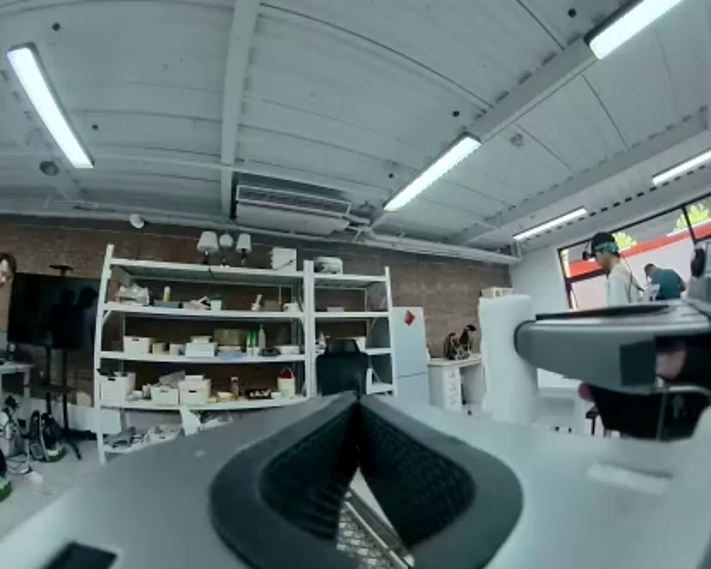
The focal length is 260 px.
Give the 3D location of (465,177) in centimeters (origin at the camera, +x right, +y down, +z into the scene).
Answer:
(126.4, -121.5, 269.9)

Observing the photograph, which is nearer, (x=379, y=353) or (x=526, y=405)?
(x=526, y=405)

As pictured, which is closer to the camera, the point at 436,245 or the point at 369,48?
the point at 369,48

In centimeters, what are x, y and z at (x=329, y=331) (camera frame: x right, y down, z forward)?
(-31.3, 58.1, 314.7)

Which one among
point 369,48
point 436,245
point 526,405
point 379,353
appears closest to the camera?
point 526,405

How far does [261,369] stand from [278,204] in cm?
179.1

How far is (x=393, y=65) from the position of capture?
4.517ft

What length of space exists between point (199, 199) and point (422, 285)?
11.107ft

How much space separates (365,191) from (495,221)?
224.8cm

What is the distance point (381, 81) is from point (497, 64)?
32.78 inches

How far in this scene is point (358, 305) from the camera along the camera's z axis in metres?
3.461

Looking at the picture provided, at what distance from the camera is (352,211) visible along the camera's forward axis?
3.358m

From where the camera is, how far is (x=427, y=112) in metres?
1.792

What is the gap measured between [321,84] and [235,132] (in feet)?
2.439

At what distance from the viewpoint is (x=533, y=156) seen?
2.288m

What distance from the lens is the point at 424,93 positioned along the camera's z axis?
160.5 centimetres

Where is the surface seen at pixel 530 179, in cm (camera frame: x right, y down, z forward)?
(216.9, -127.3, 270.9)

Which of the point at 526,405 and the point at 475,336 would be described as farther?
the point at 475,336

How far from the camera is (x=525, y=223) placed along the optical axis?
3.959 metres

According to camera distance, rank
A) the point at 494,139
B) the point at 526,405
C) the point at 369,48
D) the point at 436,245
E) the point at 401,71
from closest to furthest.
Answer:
the point at 526,405, the point at 369,48, the point at 401,71, the point at 494,139, the point at 436,245

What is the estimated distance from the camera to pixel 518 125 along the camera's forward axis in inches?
73.89

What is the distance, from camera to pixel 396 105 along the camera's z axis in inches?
67.80

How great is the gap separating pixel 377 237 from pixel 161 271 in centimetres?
256.0
